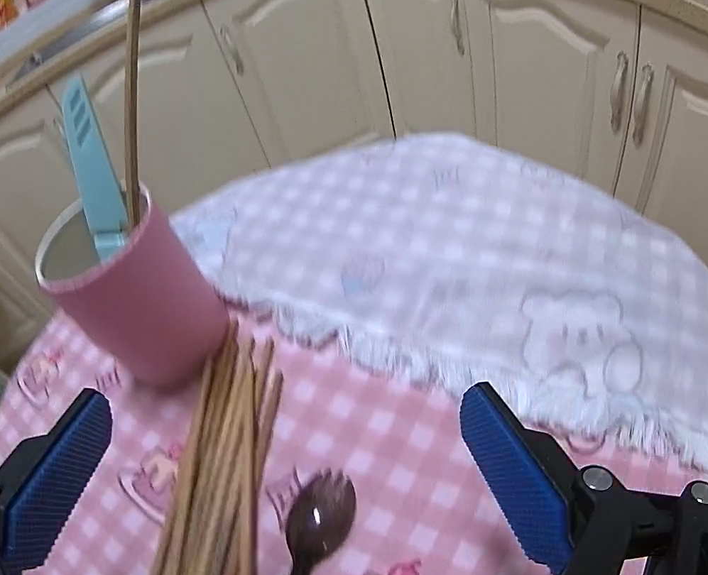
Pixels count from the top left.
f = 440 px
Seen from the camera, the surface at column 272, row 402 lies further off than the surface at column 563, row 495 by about 17.0 cm.
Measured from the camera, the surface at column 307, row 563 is 18.4 cm away.
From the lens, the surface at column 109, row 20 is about 96.7 cm away.
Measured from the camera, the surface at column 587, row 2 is 49.6 cm away.
